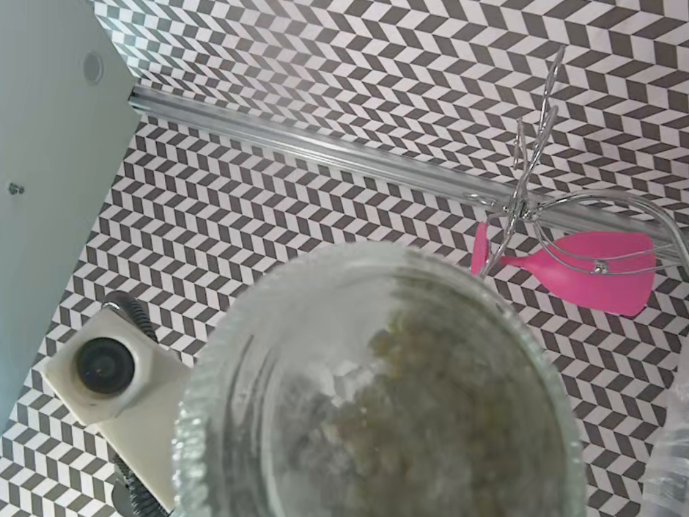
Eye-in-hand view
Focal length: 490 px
Quick one: depth of pixel x=152, y=31? Approximately 0.69 meters.
What's the camera's distance to pixel x=127, y=235? 0.77 meters or so.
hey which is further back, pixel x=115, y=435 or pixel x=256, y=261 The more distant is pixel x=256, y=261.
How far away does pixel x=294, y=49 sit from the point where this was shot? Roughly 0.64 meters.
